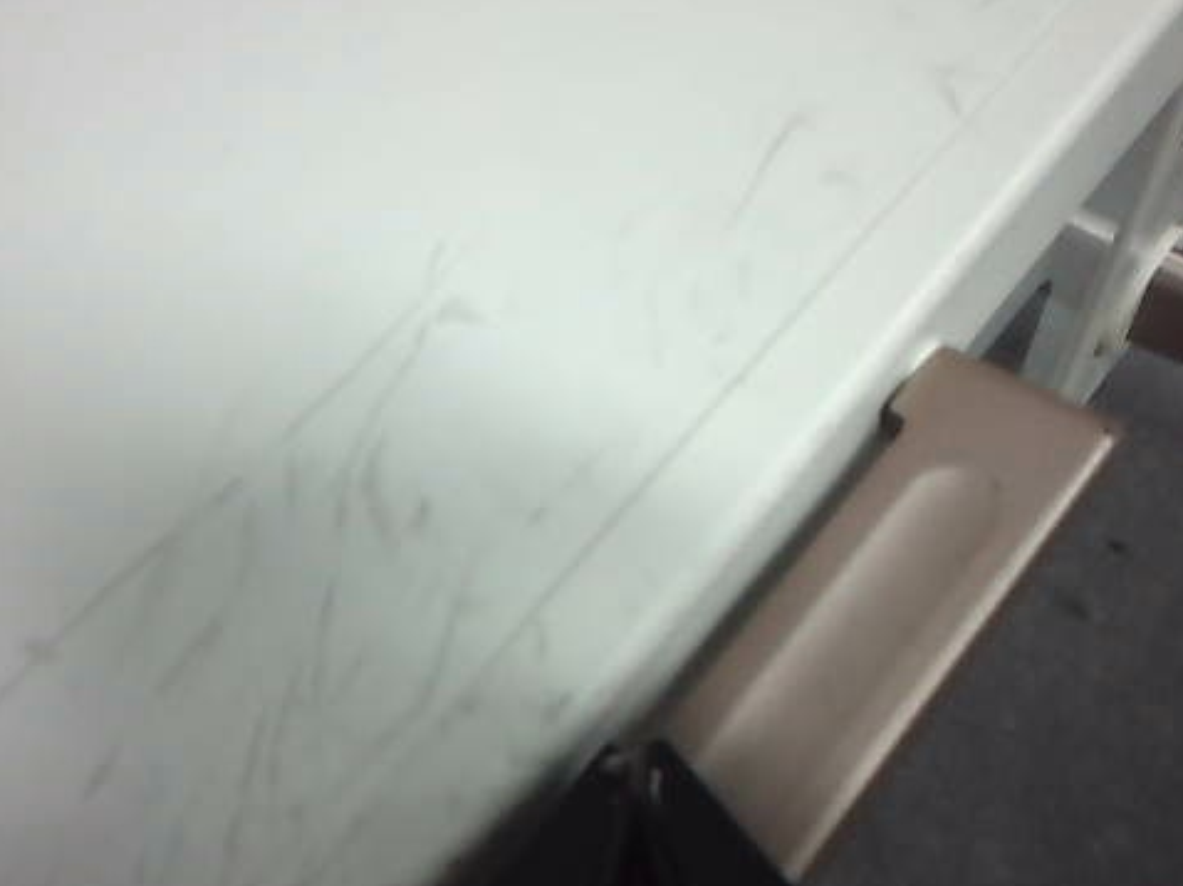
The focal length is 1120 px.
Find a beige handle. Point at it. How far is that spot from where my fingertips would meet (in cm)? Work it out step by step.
Where the fingertips would meet: pixel (646, 778), depth ≈ 12.3 cm
Beige handle: pixel (793, 716), depth ≈ 13.0 cm
Ahead = object depth − fingertip depth = 13.0 − 12.3 = 0.7 cm
Right of the fingertips ≈ 1.7 cm
Down from the fingertips ≈ -0.6 cm
Total distance = √(ahead² + right² + down²) = √(0.7² + 1.7² + (-0.6)²) = 1.9 cm
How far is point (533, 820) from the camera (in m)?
0.120
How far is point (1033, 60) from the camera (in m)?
0.155
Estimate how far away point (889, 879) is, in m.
0.303
